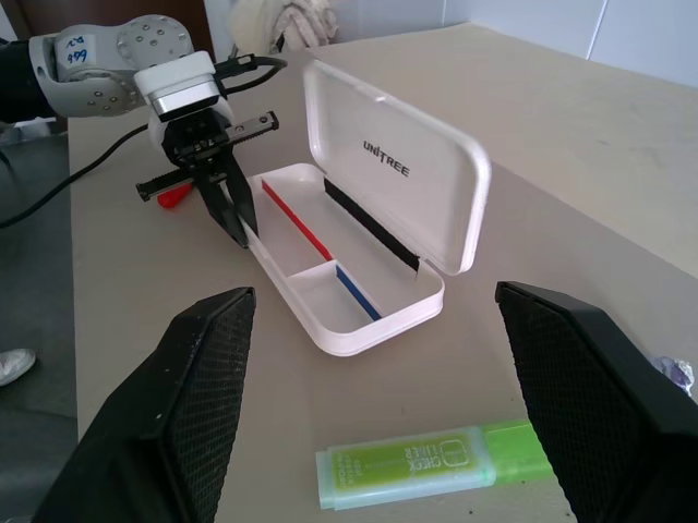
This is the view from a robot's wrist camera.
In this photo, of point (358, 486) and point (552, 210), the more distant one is point (552, 210).
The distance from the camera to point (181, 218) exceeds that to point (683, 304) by 7.5 centimetres.
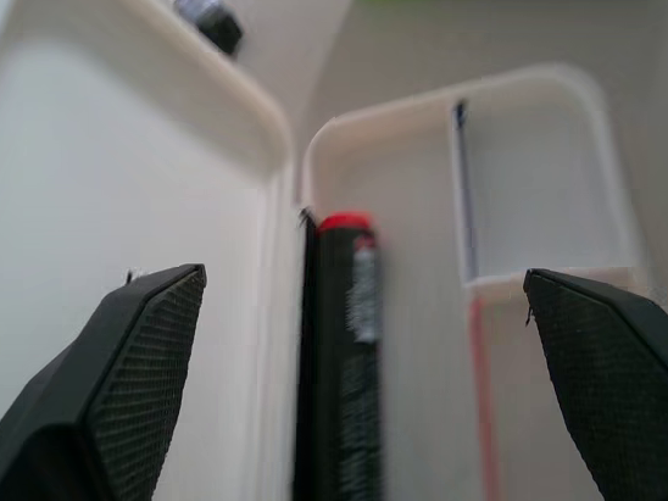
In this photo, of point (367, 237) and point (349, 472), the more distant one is point (367, 237).
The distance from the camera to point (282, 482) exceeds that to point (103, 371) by 6.5 centimetres.
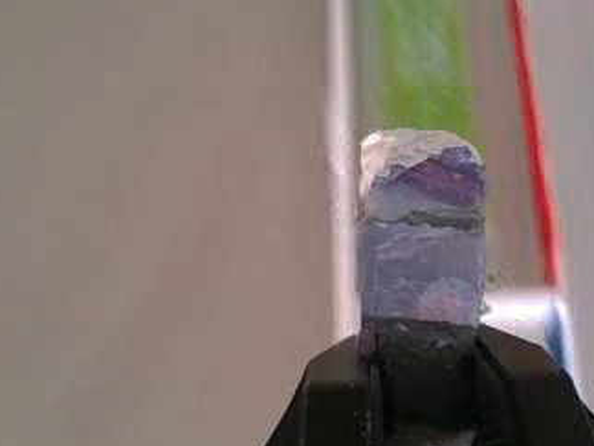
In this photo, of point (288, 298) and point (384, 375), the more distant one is point (288, 298).
